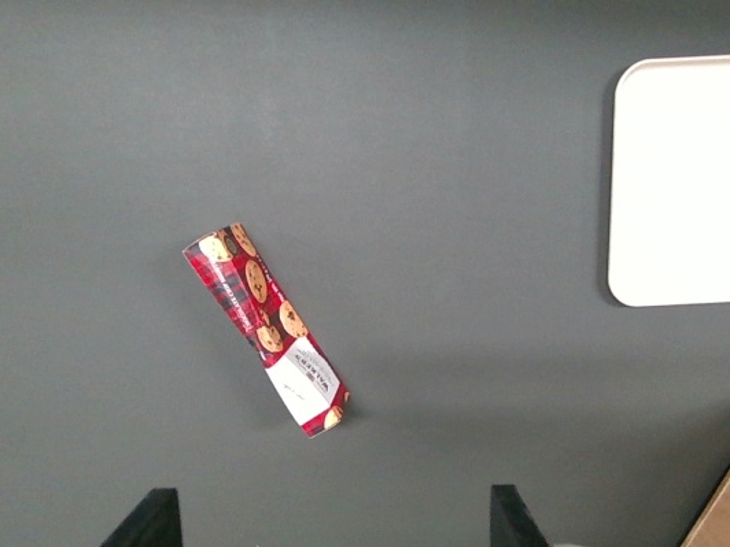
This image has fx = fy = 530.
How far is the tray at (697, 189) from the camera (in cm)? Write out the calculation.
True span: about 27.2 cm
Opposite edges: (705, 56), (705, 303)
Apparent span = 303 - 56 = 247 px
Depth = focal length * true span / apparent span = 530 * 27.2 / 247 = 58.4 cm
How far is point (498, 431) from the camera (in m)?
0.657
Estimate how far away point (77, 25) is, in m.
0.565
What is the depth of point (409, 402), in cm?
64.9
